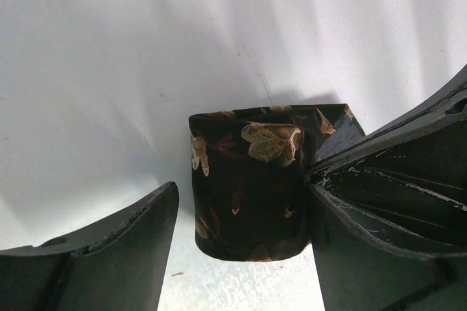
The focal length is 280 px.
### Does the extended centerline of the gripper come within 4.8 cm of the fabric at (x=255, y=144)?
Yes.

